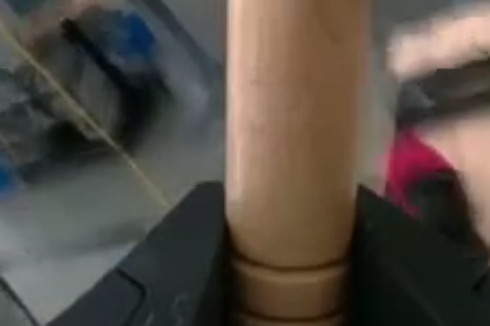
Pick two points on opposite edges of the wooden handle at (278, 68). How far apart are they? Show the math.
True size ≈ 1.6 cm
Edge pixels: (229, 67), (364, 70)
Size in pixels = √((364 - 229)² + (70 - 67)²) = 135 px
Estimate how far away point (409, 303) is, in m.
0.071
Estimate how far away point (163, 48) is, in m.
3.712
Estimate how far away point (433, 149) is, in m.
0.746
